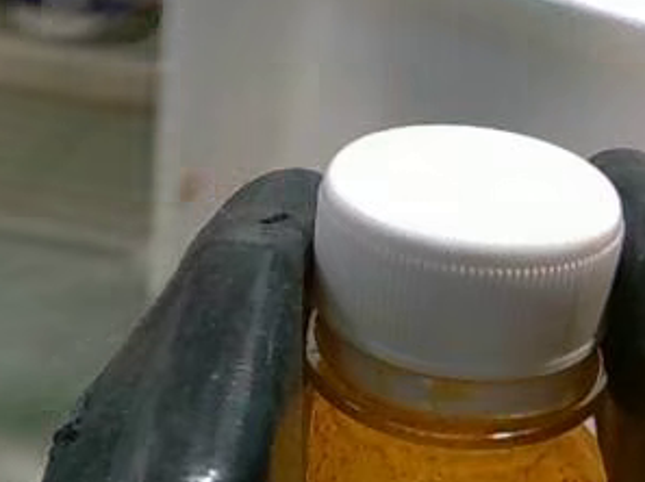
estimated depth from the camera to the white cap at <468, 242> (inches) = 2.8
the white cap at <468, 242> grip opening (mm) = 26
